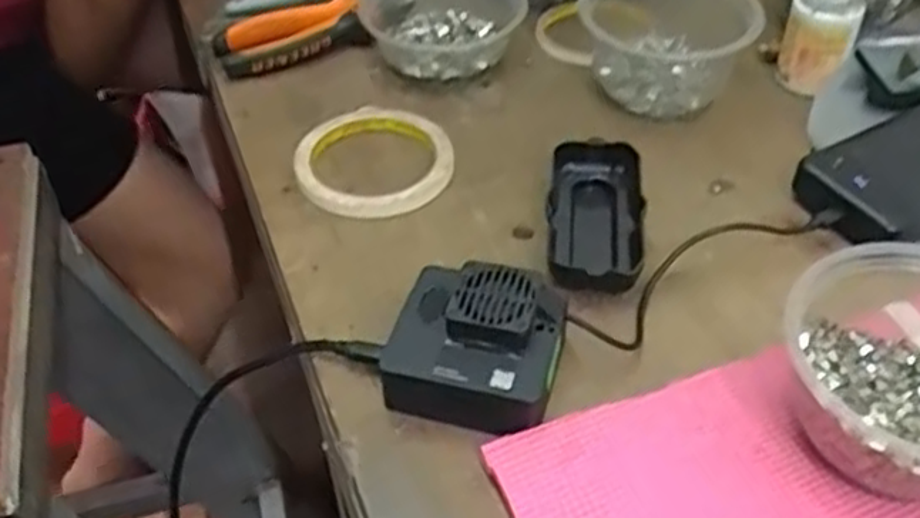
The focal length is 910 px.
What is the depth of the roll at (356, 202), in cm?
56.8
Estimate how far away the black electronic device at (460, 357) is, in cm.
43.8
